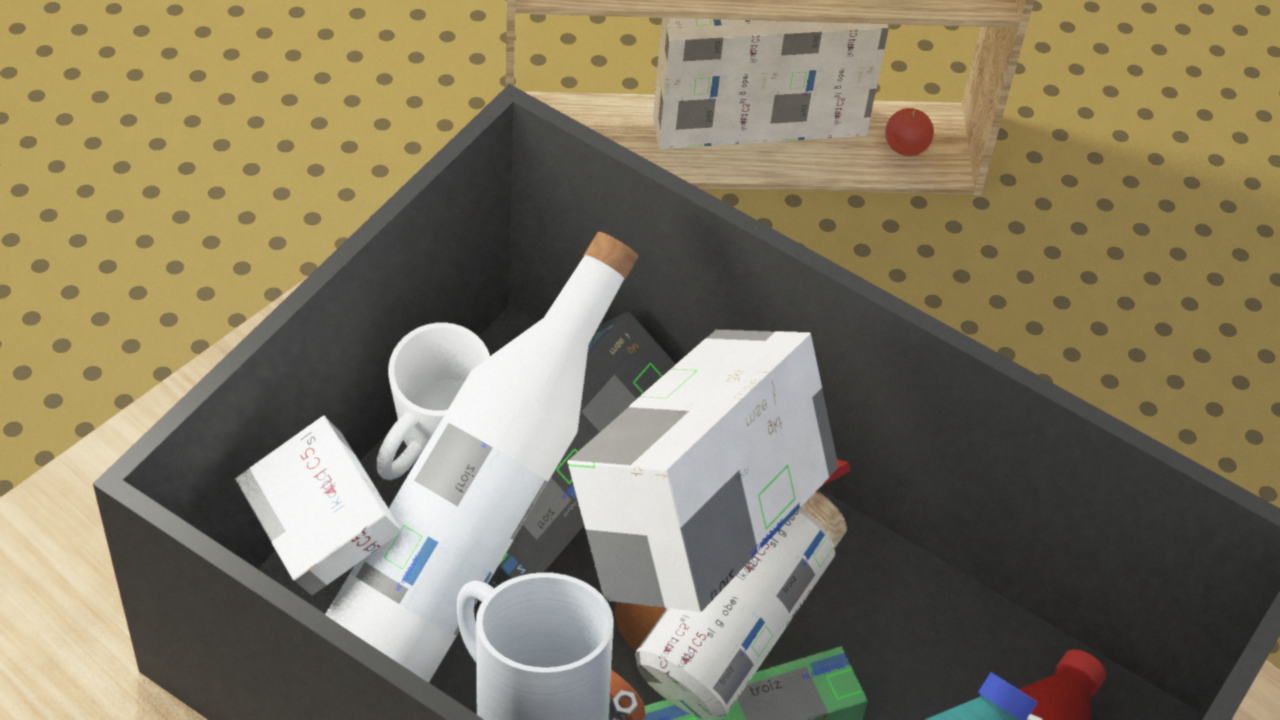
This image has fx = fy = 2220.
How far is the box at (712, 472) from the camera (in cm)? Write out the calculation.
Physical size ≈ 11.2 cm
Edges: (643, 394), (770, 537)
Size in pixels = √((770 - 643)² + (537 - 394)²) = 191 px
Distance = focal length · physical size / size in pixels = 2220 · 11.2 / 191 = 130.2 cm
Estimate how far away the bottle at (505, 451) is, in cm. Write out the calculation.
Physical size ≈ 7.4 cm
Edges: (445, 415), (549, 477)
Size in pixels = √((549 - 445)² + (477 - 415)²) = 121 px
Distance = focal length · physical size / size in pixels = 2220 · 7.4 / 121 = 135.8 cm
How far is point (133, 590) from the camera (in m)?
1.346
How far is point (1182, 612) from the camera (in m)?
1.408
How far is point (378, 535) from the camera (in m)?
1.331
